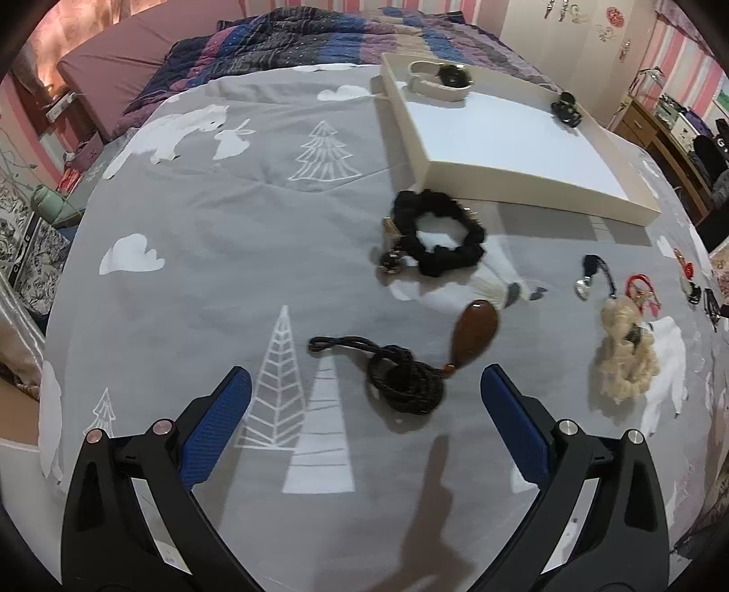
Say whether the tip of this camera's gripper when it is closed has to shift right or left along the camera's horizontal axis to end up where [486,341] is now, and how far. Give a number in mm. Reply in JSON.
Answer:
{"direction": "right", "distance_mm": 69}

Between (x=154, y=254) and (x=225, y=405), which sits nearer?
(x=225, y=405)

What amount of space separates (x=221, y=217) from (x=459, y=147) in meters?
0.206

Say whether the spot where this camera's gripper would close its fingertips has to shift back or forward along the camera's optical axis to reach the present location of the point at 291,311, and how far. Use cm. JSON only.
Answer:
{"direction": "forward", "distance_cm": 2.0}

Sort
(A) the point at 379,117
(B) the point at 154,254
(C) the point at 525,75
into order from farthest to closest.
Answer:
(C) the point at 525,75 > (A) the point at 379,117 > (B) the point at 154,254

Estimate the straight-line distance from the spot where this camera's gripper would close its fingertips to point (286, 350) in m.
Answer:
0.042

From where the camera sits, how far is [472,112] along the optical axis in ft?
0.841

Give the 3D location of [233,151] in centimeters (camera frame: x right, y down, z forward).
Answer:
(-11.6, -12.2, 20.7)

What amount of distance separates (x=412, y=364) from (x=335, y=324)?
4.6 cm

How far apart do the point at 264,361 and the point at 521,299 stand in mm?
158

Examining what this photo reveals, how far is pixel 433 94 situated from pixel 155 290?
327 mm

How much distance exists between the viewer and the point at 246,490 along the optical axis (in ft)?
0.351

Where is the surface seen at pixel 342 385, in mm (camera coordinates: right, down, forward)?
(-11, 48, 136)

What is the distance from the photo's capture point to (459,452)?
0.123m

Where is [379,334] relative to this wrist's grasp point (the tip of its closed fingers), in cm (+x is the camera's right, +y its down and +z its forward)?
(0.8, -1.1, 1.8)

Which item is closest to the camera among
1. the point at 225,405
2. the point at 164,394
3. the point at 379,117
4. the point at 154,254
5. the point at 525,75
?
the point at 225,405

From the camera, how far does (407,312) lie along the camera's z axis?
6.07 inches

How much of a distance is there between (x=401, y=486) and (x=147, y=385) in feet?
0.500

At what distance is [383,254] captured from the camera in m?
0.160

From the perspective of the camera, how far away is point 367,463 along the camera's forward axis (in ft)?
0.392

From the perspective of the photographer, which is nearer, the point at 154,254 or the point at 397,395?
the point at 397,395

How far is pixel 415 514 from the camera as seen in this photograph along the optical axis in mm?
108

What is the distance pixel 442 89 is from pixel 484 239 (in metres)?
0.203

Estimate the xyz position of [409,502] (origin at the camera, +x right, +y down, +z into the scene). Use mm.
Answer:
(23, 106, 111)

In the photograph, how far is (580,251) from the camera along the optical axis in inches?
7.23

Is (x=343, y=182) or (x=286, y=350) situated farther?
(x=343, y=182)

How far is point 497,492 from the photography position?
0.112 metres
